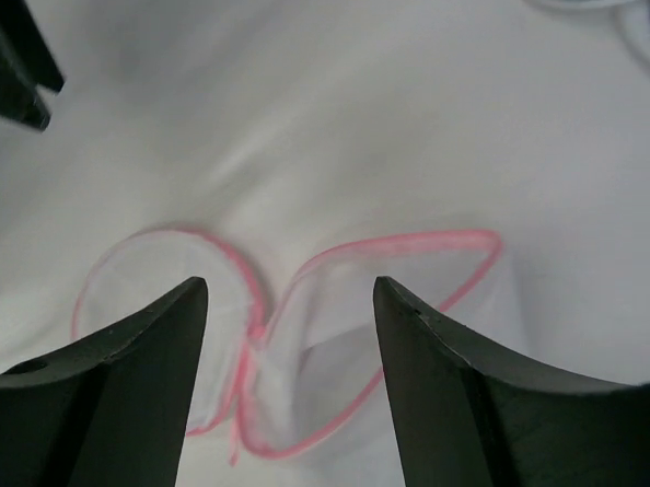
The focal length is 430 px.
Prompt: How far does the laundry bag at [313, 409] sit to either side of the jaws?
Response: Close to 1.4 cm right.

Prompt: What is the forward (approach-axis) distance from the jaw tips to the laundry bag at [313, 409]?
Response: 1.9 cm along the approach axis.

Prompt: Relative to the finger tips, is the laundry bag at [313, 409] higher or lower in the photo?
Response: In the photo, the laundry bag at [313, 409] appears lower than the finger tips.

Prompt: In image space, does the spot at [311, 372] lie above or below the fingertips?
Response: The spot at [311, 372] appears below the fingertips in the camera image.

